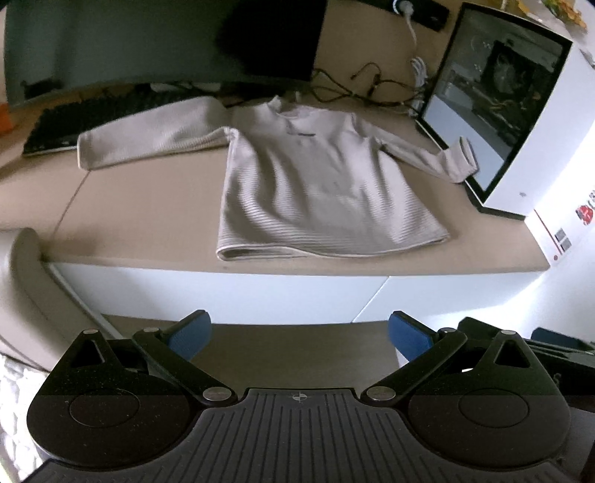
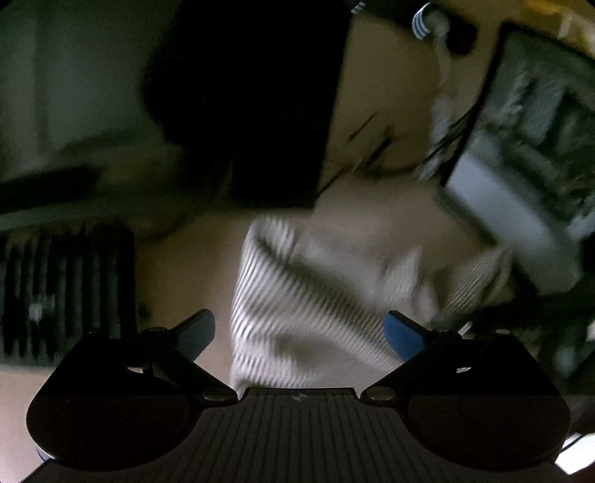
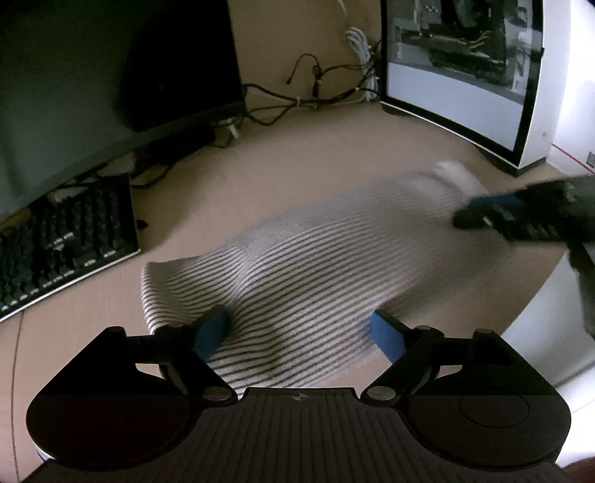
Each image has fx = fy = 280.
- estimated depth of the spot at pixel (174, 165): 16.6 inches.
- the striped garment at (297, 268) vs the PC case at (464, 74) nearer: The striped garment.
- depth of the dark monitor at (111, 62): 8.3 inches.
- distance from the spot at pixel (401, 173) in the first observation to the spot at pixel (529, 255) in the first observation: 14.4 inches.
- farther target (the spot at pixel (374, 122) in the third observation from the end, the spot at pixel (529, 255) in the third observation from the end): The spot at pixel (374, 122) in the third observation from the end.
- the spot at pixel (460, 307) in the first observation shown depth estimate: 19.7 inches.
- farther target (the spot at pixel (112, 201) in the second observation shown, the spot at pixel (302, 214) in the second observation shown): The spot at pixel (302, 214) in the second observation shown.
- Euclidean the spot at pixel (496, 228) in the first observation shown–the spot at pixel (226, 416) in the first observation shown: 23.9 inches.
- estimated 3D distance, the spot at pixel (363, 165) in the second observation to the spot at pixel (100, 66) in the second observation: 17.7 inches.
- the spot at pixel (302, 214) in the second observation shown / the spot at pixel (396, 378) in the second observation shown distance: 13.2 inches.
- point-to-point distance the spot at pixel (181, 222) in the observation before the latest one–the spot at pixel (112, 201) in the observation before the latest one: 5.7 inches.
